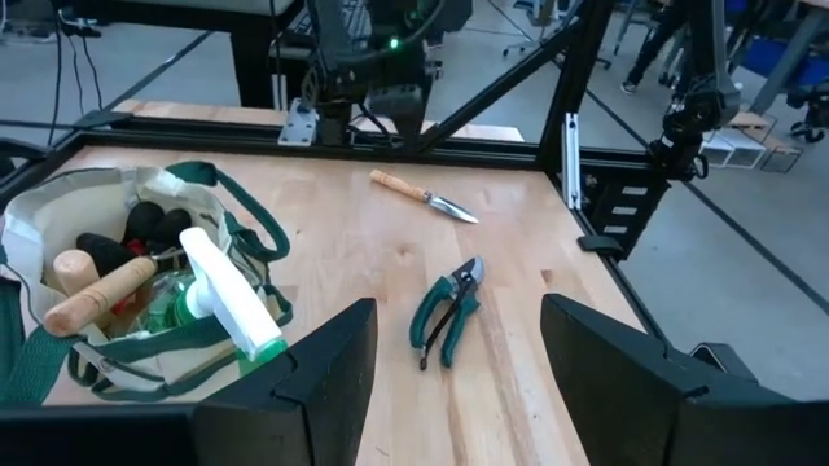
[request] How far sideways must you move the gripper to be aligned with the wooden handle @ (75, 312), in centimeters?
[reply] left by 18.0 cm
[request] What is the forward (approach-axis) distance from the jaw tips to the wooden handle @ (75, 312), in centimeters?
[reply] 8.4 cm
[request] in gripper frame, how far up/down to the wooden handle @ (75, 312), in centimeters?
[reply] down by 5.0 cm
